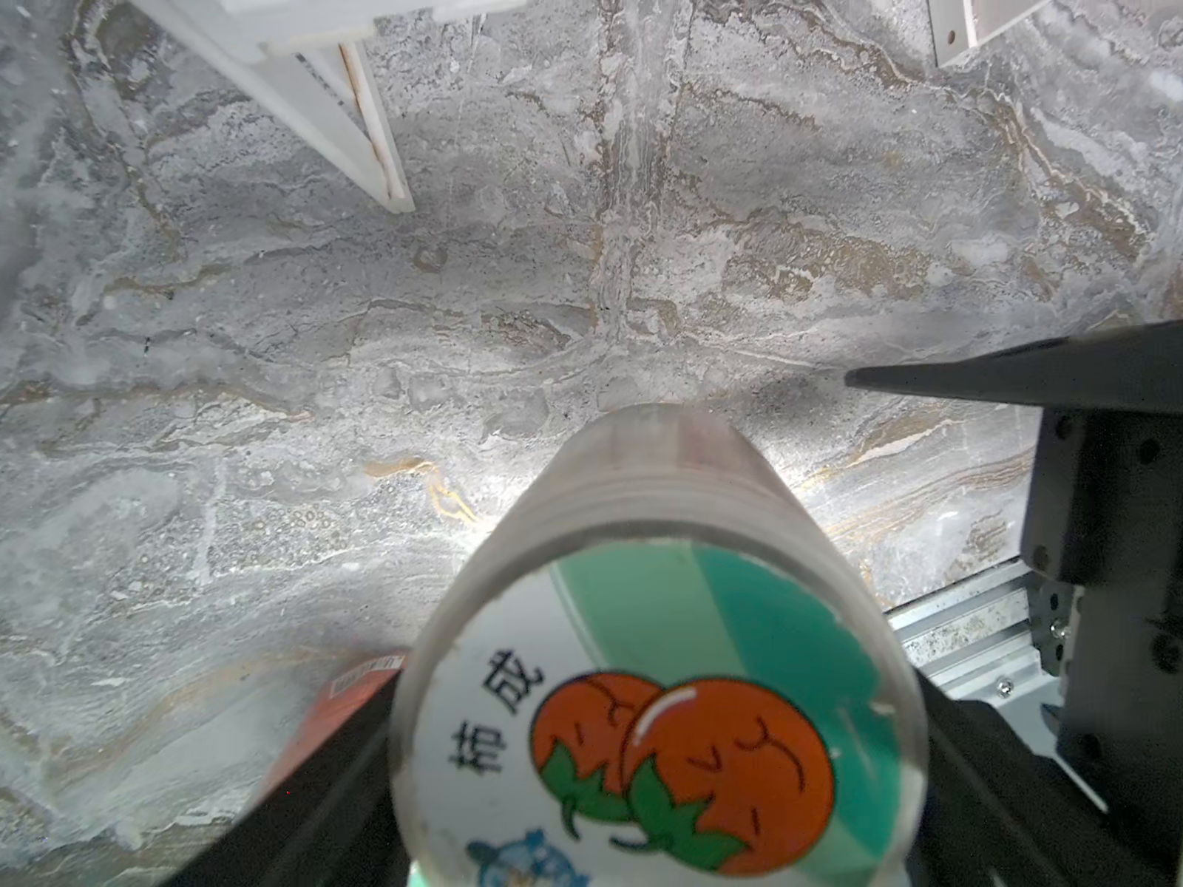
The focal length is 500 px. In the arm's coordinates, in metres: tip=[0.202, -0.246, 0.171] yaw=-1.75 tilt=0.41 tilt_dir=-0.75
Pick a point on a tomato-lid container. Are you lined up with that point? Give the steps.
Tomato-lid container: at (661, 709)
Going straight down, the gripper lands at: (658, 696)
Offset right in the picture: about -0.007 m
Offset up in the picture: about 0.020 m (measured in the arm's xy plane; from this camera angle, the point appears below the landing spot)
Picture right, in the arm's axes = (cos(yaw), sin(yaw)) = (cos(-1.75), sin(-1.75)) = (-0.178, -0.984)
Picture up, in the arm's axes = (-sin(yaw), cos(yaw)) = (0.984, -0.178)
Move = offset right * picture right + offset up * picture up = -0.007 * (-0.178, -0.984) + 0.020 * (0.984, -0.178) = (0.021, 0.003) m
New position = tip + move = (0.202, -0.246) + (0.021, 0.003) = (0.223, -0.243) m
Length of the move = sqrt(0.021^2 + 0.003^2) = 0.021 m
Lined up (within 0.02 m)? 0.021 >= 0.02, so no
